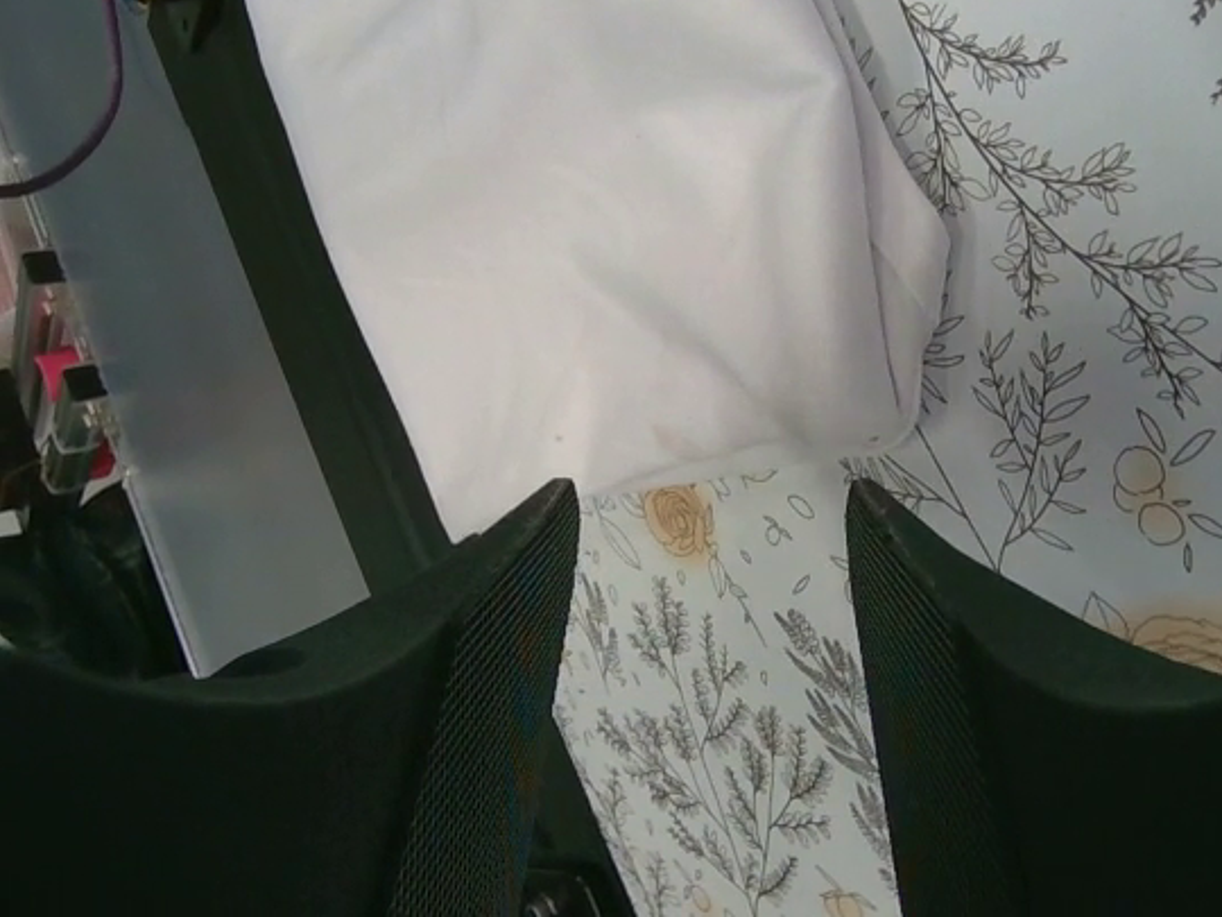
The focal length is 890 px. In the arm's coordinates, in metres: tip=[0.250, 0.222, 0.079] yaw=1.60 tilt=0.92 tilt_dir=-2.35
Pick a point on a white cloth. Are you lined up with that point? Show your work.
White cloth: at (639, 250)
Going straight down, the gripper lands at: (861, 435)
Gap right in the image ≈ -0.056 m
Gap up in the image ≈ 0.035 m
Image right, in the arm's axes = (cos(yaw), sin(yaw)) = (cos(1.60), sin(1.60)) = (-0.029, 1.000)
Image up, in the arm's axes = (-sin(yaw), cos(yaw)) = (-1.000, -0.029)
Move = gap right * image right + gap up * image up = -0.056 * (-0.029, 1.000) + 0.035 * (-1.000, -0.029) = (-0.033, -0.057) m
Target = tip + move = (0.250, 0.222) + (-0.033, -0.057) = (0.217, 0.165) m
Distance to move = sqrt((-0.033)^2 + (-0.057)^2) = 0.066 m
Lined up (within 0.02 m)? 0.066 >= 0.02, so no
